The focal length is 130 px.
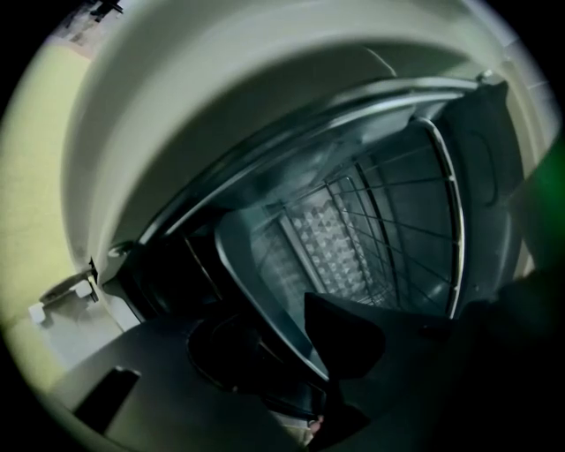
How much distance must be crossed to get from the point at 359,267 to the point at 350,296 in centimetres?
8.2

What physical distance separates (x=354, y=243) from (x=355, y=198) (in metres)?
0.095

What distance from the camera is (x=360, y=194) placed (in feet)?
0.776

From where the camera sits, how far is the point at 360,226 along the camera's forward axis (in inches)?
10.03

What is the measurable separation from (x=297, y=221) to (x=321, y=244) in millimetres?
70

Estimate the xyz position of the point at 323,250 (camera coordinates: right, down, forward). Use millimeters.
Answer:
(83, 46, 273)

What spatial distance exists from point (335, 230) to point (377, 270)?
150mm

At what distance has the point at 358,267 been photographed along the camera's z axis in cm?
27.6

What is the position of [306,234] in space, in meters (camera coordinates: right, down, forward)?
(0.046, 0.012, 0.268)

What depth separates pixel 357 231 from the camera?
0.258 metres

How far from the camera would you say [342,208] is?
252 millimetres

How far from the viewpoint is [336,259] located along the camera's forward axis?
0.276m

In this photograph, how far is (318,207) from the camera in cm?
25.5

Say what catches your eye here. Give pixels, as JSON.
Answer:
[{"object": "dark baking tray", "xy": [266, 265]}, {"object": "wire rack", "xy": [453, 229]}]

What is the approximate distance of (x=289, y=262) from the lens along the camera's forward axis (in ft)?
0.924
